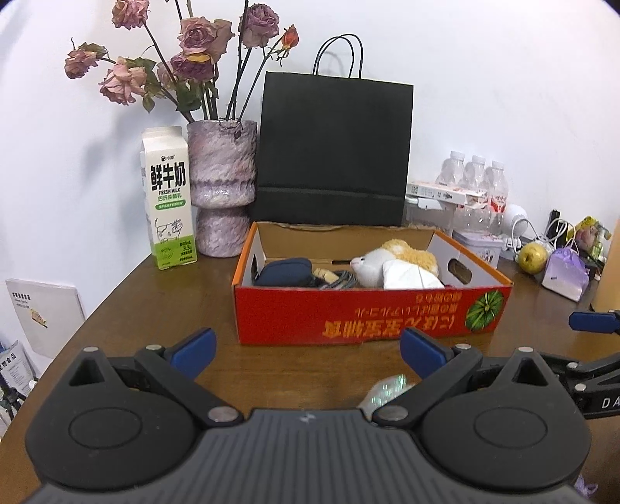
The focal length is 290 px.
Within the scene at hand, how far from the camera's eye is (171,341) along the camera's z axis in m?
0.282

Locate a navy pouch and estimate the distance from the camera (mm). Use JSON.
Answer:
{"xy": [287, 271], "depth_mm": 340}

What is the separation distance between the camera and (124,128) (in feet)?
1.621

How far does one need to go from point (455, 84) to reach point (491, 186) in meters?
0.247

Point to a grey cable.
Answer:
(339,284)

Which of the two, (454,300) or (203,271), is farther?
(203,271)

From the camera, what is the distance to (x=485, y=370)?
0.261ft

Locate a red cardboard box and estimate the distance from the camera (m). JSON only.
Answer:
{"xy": [368, 316], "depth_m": 0.282}

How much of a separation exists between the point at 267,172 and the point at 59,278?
70.9 centimetres

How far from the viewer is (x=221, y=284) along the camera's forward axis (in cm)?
41.1

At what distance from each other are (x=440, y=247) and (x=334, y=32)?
475 mm

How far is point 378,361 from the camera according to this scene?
0.907 ft

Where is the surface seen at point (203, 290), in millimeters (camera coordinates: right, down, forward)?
(-150, 45, 392)

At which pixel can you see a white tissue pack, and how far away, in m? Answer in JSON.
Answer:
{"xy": [411, 275], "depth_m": 0.360}

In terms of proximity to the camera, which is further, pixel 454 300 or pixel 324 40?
pixel 324 40

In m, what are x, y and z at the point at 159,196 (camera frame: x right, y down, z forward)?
(-0.232, -0.096, 0.400)

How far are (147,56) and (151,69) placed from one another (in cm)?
16.1

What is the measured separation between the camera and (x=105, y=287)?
2.072 ft

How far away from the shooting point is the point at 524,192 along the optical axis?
0.597 metres

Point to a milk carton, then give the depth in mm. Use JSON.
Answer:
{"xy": [169, 198], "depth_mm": 411}

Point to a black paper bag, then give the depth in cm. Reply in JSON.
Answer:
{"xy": [333, 151], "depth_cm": 44.8}

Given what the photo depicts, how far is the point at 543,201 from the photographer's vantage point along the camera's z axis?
60.7 cm

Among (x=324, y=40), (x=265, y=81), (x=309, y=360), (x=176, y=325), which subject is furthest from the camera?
(x=324, y=40)
